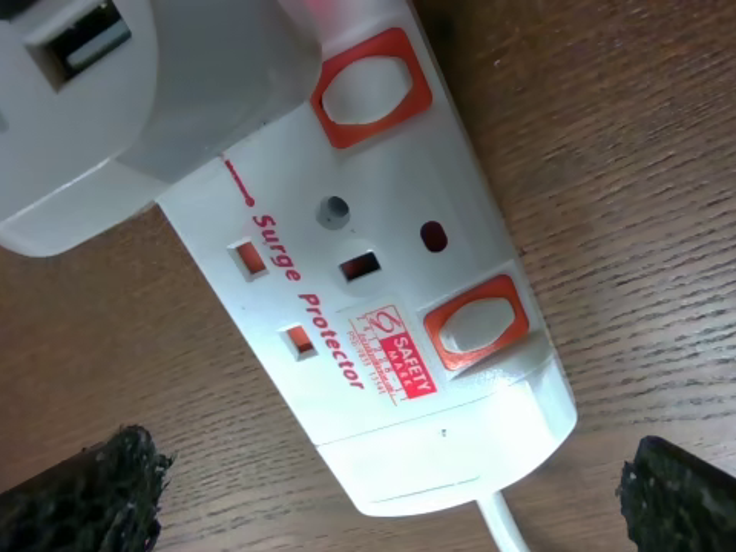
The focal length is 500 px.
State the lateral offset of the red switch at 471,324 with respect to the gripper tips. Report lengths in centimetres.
right: 1.6 cm
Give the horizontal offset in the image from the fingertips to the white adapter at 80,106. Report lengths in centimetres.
left: 4.2 cm
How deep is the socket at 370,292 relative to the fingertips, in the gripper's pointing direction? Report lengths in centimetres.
2.5 cm
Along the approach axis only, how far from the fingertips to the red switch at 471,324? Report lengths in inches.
0.9 in
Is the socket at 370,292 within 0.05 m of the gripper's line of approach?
yes
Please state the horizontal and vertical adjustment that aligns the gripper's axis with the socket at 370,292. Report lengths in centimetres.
left: 0.6 cm / up: 2.3 cm
